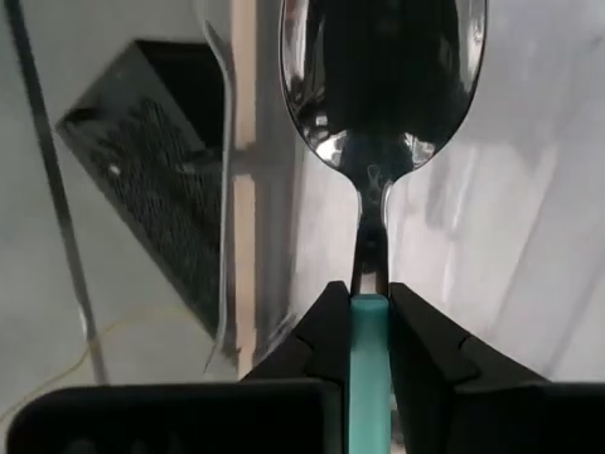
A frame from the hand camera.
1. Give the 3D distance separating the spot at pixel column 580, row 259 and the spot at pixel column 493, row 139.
Around 0.09 metres
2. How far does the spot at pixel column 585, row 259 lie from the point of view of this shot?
Around 0.24 metres
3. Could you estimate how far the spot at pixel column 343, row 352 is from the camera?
Around 0.07 metres
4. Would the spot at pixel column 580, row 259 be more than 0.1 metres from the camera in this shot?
Yes
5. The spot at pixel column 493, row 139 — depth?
Around 0.23 metres
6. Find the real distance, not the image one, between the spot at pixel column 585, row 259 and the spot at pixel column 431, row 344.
Around 0.23 metres
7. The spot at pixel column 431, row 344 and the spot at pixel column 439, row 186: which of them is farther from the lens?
The spot at pixel column 439, row 186
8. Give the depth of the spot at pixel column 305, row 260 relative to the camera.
Around 0.32 metres
